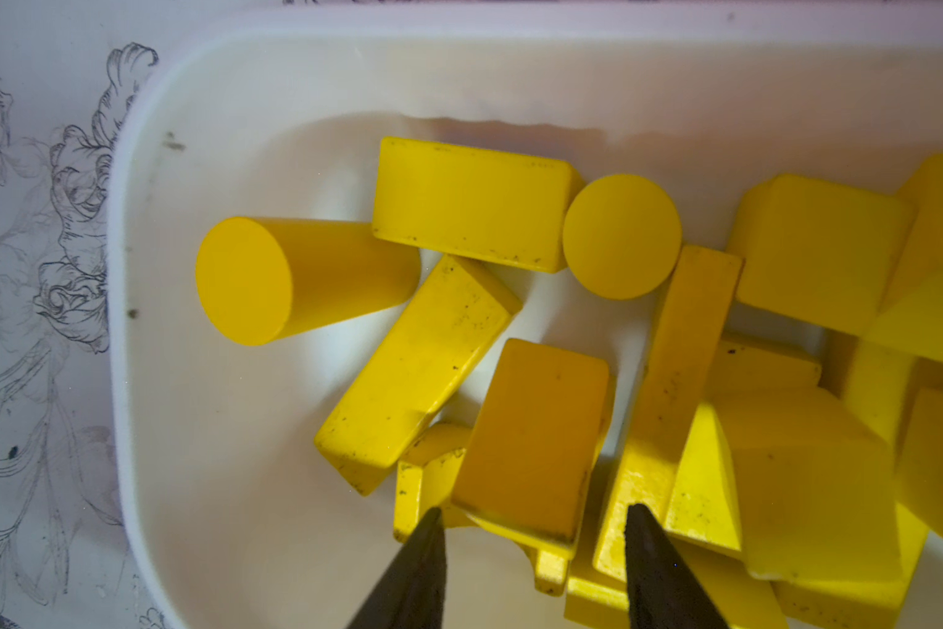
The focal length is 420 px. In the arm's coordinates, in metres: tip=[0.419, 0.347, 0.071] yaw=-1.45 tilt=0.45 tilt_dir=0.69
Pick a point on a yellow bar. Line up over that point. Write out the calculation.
Yellow bar: at (529, 438)
Spot straight below the gripper: (536, 532)
Gap right in the image ≈ -0.003 m
Gap up in the image ≈ 0.018 m
Image right, in the arm's axes = (cos(yaw), sin(yaw)) = (cos(-1.45), sin(-1.45)) = (0.121, -0.993)
Image up, in the arm's axes = (-sin(yaw), cos(yaw)) = (0.993, 0.121)
Move = gap right * image right + gap up * image up = -0.003 * (0.121, -0.993) + 0.018 * (0.993, 0.121) = (0.018, 0.005) m
New position = tip + move = (0.419, 0.347) + (0.018, 0.005) = (0.437, 0.352) m
Length of the move = sqrt(0.018^2 + 0.005^2) = 0.019 m
Lined up before moving (within 0.02 m)? 0.019 < 0.02, so yes
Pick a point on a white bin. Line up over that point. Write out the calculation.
White bin: at (124, 316)
Spot straight below the gripper: (536, 532)
Gap right in the image ≈ -0.109 m
Gap up in the image ≈ 0.043 m
Image right, in the arm's axes = (cos(yaw), sin(yaw)) = (cos(-1.45), sin(-1.45)) = (0.121, -0.993)
Image up, in the arm's axes = (-sin(yaw), cos(yaw)) = (0.993, 0.121)
Move = gap right * image right + gap up * image up = -0.109 * (0.121, -0.993) + 0.043 * (0.993, 0.121) = (0.030, 0.113) m
New position = tip + move = (0.419, 0.347) + (0.030, 0.113) = (0.449, 0.460) m
Length of the move = sqrt(0.030^2 + 0.113^2) = 0.117 m
Lined up before moving (within 0.02 m)? 0.117 >= 0.02, so no
